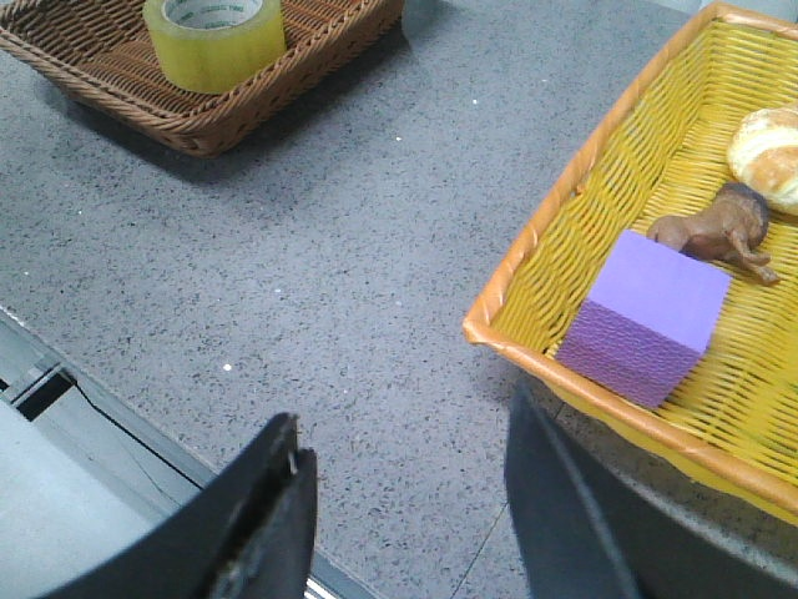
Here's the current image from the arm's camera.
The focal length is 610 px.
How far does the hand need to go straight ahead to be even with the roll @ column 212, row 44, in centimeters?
41.4 centimeters
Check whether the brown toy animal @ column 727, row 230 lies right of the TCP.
yep
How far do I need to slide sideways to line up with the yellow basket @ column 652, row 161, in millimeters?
182 millimeters to the right
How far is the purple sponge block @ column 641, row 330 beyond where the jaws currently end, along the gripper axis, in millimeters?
177 millimeters
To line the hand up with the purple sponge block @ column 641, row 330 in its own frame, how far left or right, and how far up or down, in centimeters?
11.6 centimeters to the right, 5.5 centimeters down
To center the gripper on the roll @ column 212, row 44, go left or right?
left
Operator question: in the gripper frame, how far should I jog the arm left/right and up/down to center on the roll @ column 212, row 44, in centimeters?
14.7 centimeters to the left, 7.7 centimeters up
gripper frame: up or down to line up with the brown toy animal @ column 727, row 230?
down
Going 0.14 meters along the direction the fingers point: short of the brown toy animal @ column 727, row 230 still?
yep
